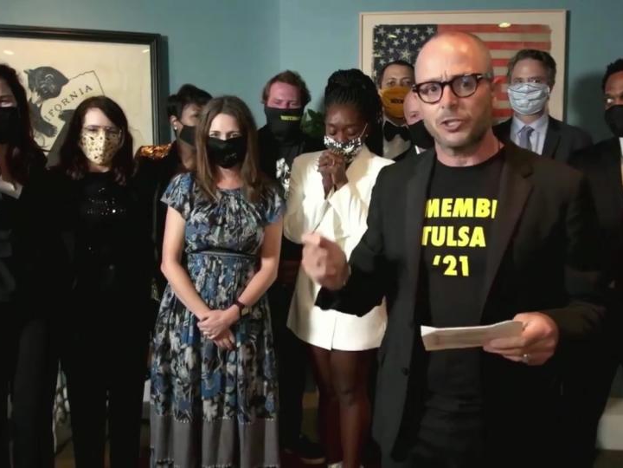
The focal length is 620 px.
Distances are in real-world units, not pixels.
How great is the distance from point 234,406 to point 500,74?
7.68 ft

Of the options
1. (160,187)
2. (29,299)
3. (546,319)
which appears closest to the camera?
(546,319)

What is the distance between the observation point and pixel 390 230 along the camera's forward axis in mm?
1590

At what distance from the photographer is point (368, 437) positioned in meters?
2.68

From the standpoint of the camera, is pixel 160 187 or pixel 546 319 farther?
pixel 160 187

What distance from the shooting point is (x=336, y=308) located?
154 cm

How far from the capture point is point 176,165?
2.75 meters

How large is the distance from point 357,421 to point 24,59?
8.93ft

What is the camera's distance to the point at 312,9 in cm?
354

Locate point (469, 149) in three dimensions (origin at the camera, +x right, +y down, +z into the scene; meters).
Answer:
(0.38, -0.20, 1.47)

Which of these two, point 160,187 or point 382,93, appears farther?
point 382,93

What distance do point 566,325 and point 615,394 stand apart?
8.15ft

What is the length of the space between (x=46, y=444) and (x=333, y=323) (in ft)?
3.76

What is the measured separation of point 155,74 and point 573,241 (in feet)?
9.52

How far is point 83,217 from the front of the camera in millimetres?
2352

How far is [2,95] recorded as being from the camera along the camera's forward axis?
2.15 m

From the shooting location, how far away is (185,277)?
7.73 feet

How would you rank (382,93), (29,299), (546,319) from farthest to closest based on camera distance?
(382,93) > (29,299) > (546,319)

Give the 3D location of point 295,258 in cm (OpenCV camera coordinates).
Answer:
(-7, 11, 277)

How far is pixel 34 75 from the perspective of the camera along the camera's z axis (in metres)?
3.54

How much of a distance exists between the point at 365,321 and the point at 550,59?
4.99ft

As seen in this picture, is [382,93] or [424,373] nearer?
[424,373]

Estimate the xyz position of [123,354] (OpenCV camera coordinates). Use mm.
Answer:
(-733, 471, 2415)
